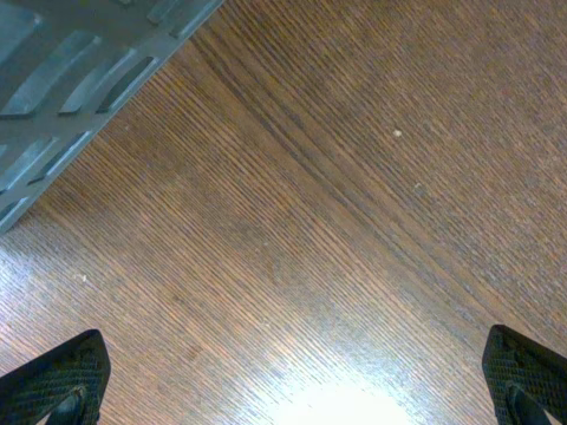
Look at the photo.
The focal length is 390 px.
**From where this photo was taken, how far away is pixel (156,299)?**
205 millimeters

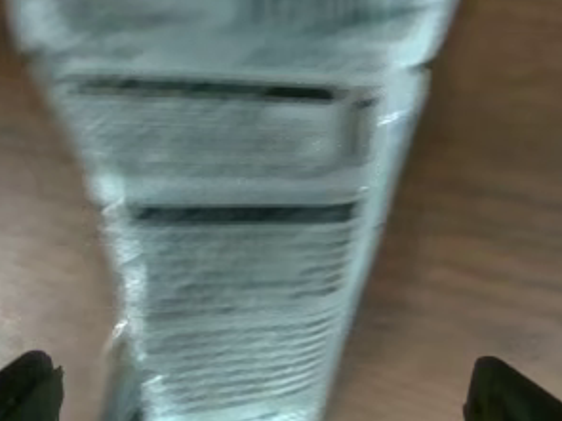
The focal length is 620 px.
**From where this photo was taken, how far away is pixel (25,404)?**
84 millimeters

